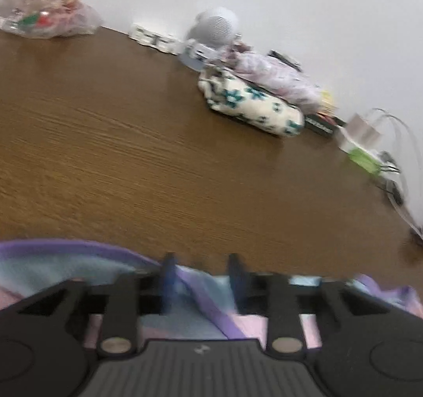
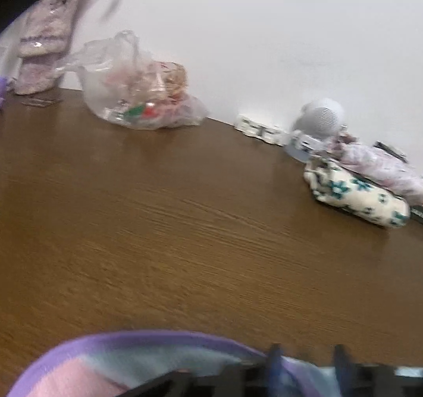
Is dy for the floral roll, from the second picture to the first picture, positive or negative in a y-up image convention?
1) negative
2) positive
2)
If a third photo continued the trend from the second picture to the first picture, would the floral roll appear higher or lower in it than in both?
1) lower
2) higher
2)
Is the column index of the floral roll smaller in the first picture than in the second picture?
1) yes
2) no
1)
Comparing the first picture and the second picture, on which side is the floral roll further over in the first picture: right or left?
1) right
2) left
2)
